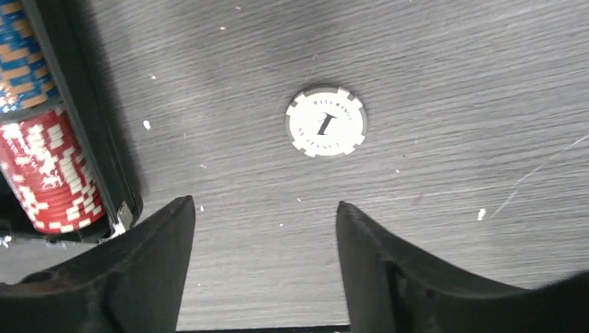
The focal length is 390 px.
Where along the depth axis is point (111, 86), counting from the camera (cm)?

19.2

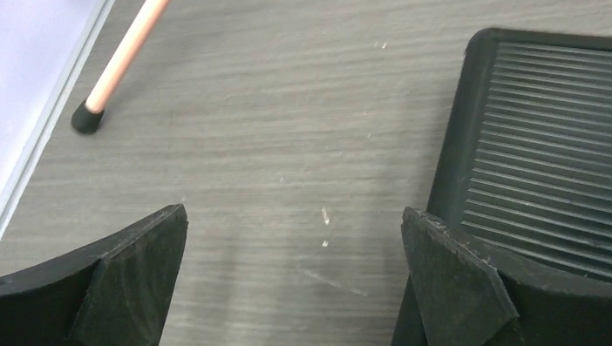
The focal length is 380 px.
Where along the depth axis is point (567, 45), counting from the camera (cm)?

18.1

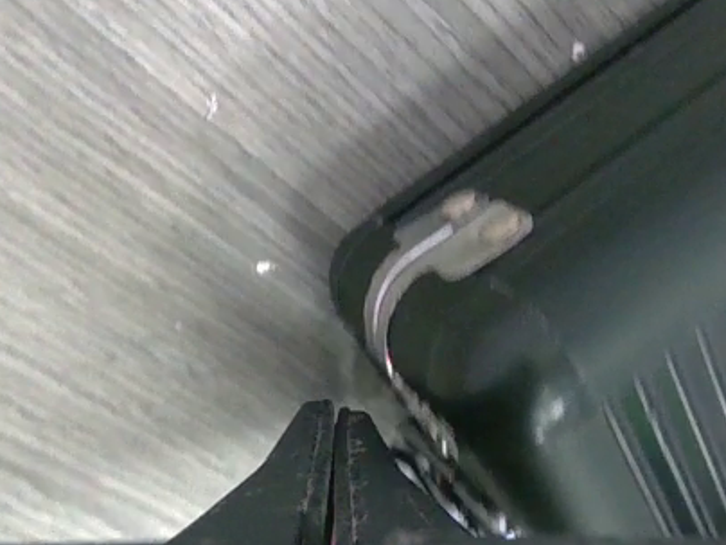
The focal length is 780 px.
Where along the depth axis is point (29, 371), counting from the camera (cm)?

13.1

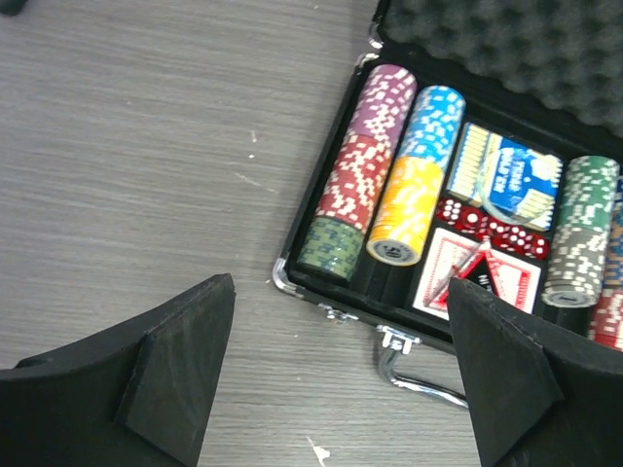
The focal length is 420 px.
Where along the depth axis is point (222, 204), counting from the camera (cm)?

33.1

